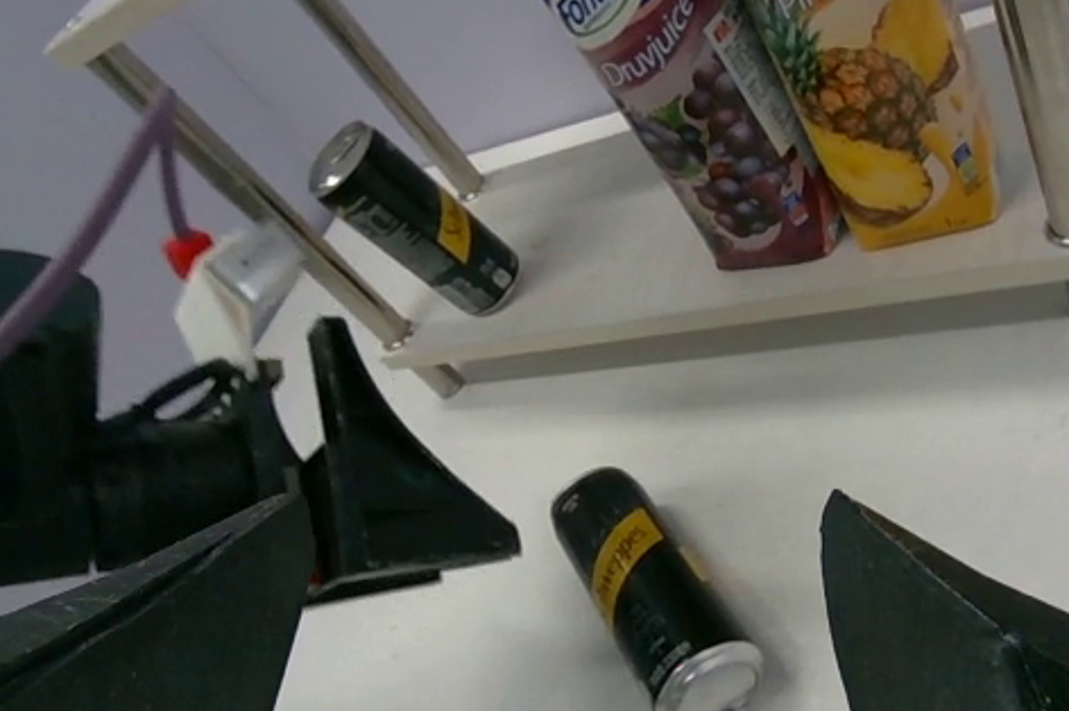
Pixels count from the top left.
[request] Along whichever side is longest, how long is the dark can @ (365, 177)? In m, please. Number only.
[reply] 0.153
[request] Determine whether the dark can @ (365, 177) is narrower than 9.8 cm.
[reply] yes
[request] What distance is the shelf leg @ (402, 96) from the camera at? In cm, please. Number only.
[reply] 68.4
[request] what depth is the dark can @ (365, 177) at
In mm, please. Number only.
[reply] 528
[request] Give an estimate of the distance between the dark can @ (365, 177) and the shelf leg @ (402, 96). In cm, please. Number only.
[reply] 18.7
